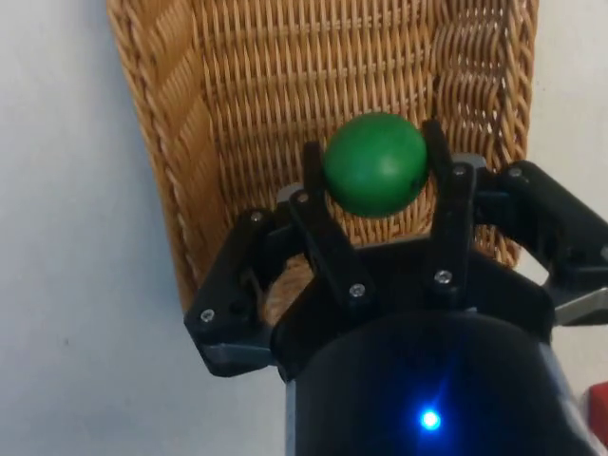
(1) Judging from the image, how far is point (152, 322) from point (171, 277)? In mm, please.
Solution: 38 millimeters
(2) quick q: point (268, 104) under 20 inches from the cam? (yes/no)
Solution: yes
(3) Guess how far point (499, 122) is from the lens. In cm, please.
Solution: 29.7 centimeters
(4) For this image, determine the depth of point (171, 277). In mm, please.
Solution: 380 millimeters
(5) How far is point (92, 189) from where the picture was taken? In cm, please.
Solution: 34.4 centimeters
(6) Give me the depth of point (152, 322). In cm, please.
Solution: 39.5 centimeters
